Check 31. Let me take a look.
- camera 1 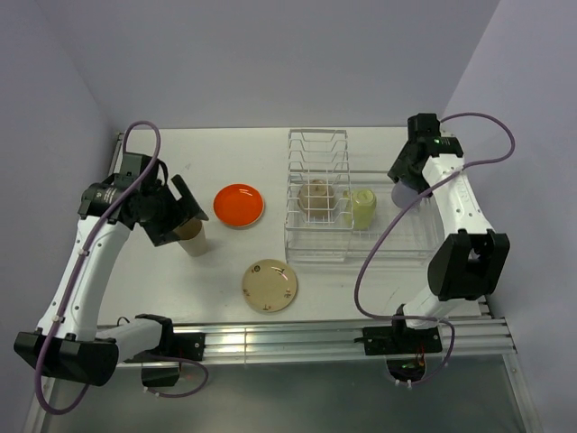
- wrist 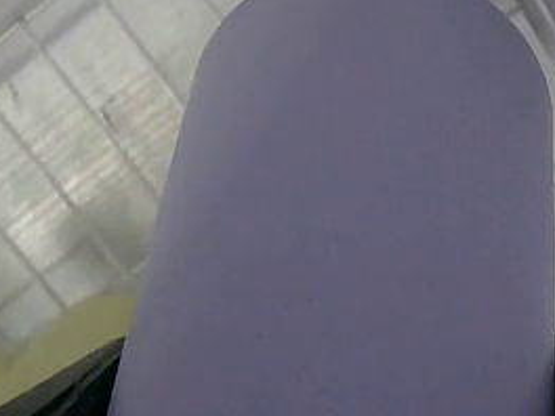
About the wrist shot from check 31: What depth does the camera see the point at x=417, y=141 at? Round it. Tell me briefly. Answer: Estimated at 5 in.
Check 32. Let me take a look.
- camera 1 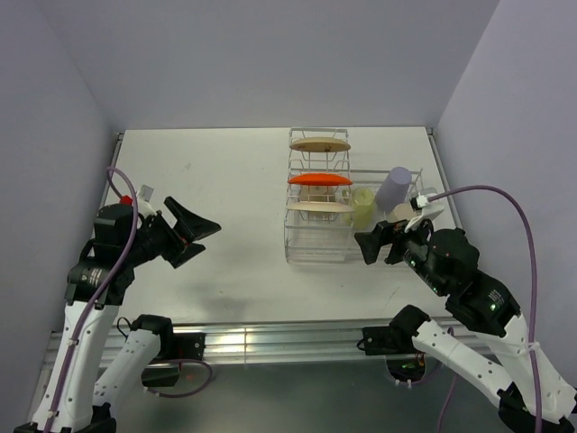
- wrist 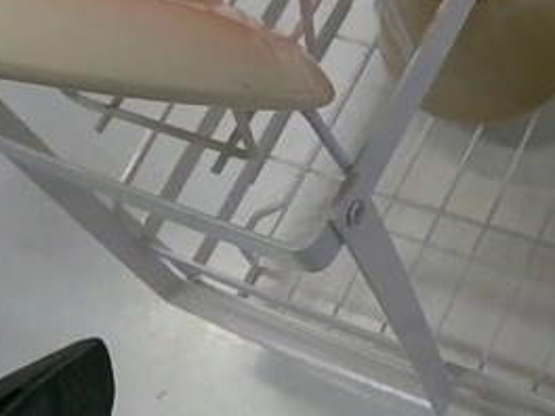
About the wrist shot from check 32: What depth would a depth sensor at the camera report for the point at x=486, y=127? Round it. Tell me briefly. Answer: Its depth is about 19 in.
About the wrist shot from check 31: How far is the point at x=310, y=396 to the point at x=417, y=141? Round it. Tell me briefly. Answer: Somewhere around 2 in.
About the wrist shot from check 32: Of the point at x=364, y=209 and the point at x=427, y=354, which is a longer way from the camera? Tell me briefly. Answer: It would be the point at x=427, y=354.
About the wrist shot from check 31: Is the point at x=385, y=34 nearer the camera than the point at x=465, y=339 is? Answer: No.
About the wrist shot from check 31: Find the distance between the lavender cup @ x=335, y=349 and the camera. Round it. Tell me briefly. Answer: That's 4 in.
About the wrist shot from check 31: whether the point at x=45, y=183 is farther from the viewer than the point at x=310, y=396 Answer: Yes.
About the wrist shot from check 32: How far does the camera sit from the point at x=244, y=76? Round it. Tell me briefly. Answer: About 7 in from the camera.
